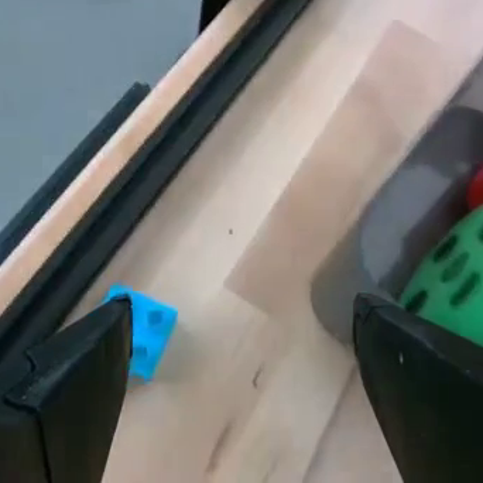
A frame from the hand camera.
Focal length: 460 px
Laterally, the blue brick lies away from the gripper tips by 32 millimeters to the left.
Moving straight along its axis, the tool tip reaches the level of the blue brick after 79 millimeters.
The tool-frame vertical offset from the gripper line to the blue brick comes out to 47 millimeters down.
